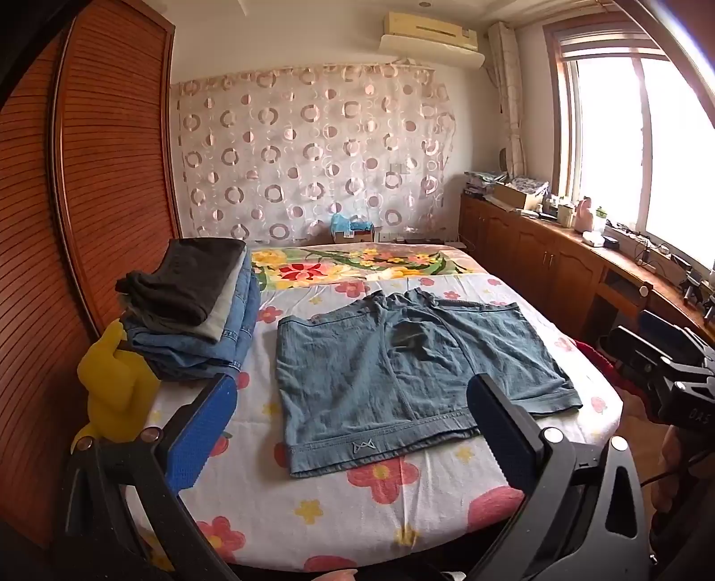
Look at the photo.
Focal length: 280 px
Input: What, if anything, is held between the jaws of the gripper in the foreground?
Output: The gripper's jaws are spread apart and are not holding anything between them.
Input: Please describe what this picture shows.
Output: The picture shows a bedroom in which dark robotic grippers are positioned around a bed with a floral cover, on which a blue denim-like garment is spread out beside a pile of clothes, with wooden cabinets and a bright window in the background.
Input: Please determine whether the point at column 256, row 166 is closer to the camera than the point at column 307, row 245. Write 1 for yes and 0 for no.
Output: 1
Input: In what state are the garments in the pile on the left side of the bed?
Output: The garments are folded and stacked on top of one another.
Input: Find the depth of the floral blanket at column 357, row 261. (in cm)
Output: 139 cm
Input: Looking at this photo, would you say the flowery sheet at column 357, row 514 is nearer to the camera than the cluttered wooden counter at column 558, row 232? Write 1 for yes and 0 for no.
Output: 1
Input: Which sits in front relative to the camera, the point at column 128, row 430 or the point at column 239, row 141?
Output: the point at column 128, row 430
